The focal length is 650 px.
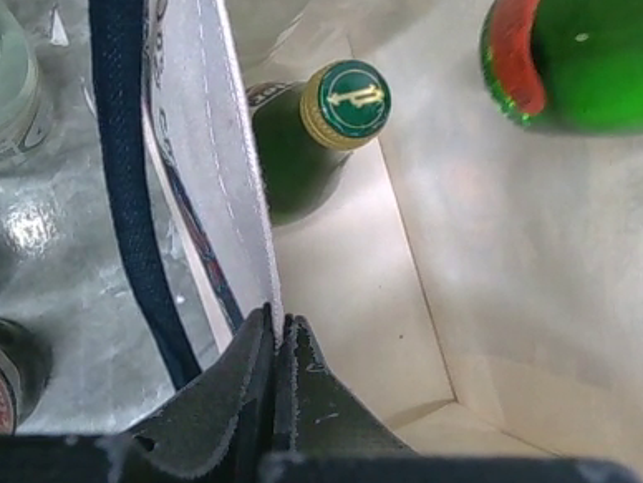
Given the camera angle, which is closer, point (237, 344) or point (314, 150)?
point (237, 344)

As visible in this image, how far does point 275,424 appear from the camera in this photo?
0.279 ft

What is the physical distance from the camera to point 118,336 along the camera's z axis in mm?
362

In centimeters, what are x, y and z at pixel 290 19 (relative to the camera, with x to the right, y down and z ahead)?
(-1.2, -8.4, 24.6)

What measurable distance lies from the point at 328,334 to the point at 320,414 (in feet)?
1.023

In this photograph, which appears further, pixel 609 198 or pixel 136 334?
pixel 136 334

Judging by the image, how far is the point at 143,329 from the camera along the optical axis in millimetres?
366

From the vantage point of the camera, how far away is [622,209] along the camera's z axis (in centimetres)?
22.7

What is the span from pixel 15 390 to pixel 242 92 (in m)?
0.201

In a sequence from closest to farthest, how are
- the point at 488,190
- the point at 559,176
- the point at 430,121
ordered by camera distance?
the point at 559,176, the point at 488,190, the point at 430,121

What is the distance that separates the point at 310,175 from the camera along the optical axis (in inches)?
9.86

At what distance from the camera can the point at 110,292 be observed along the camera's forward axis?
1.186 feet

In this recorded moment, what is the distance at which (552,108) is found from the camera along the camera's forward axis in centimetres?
20.5

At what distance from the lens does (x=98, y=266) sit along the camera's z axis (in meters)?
0.360

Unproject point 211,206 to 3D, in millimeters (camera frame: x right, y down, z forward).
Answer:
(-27, -9, 159)

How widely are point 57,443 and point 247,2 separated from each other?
21.6cm

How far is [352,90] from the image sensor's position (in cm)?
20.6

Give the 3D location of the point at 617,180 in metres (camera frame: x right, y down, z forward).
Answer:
(0.102, -0.021, 0.226)

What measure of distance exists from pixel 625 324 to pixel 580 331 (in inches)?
1.21

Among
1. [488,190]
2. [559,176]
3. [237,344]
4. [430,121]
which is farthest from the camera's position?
[430,121]

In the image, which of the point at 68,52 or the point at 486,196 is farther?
the point at 68,52

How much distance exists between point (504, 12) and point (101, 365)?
27.5 cm

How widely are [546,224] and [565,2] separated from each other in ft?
0.363
